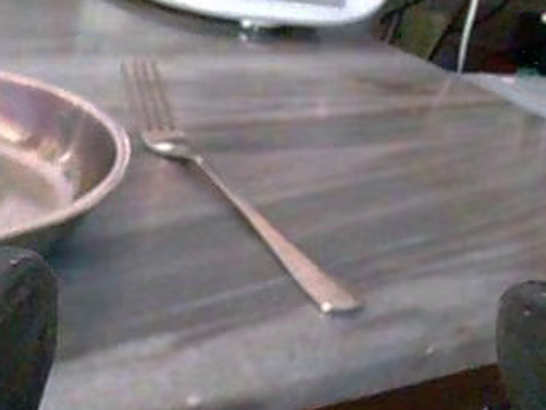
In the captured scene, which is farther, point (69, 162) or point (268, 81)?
point (268, 81)

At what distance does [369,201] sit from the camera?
0.335 m

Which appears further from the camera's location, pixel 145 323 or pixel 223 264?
pixel 223 264

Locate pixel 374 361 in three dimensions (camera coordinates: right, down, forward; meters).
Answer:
(0.034, 0.052, 0.225)

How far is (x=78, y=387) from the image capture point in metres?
0.184

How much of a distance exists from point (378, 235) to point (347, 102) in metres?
0.197

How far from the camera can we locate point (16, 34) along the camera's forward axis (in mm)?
467

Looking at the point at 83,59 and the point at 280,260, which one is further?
the point at 83,59

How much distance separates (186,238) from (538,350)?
187mm

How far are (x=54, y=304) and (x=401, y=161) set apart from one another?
1.043 ft

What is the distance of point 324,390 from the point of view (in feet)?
0.703

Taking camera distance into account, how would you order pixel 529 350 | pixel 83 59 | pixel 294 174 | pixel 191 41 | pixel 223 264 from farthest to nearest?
pixel 191 41, pixel 83 59, pixel 294 174, pixel 223 264, pixel 529 350

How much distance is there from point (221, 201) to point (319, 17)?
0.348 m

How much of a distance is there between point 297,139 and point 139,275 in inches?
7.02

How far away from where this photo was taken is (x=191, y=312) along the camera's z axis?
22.4cm

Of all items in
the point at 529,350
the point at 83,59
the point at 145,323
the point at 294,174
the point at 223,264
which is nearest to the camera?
the point at 529,350

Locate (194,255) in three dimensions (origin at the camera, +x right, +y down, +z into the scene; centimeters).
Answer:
(-3.0, 1.9, 25.5)

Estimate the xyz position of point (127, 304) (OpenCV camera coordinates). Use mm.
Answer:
(-48, 33, 220)

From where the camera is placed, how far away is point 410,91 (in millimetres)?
536

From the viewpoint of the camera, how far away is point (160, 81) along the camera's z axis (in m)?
0.433

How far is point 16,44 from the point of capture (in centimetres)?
44.6

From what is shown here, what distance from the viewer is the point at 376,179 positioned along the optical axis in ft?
1.196

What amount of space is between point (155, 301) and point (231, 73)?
0.935 feet
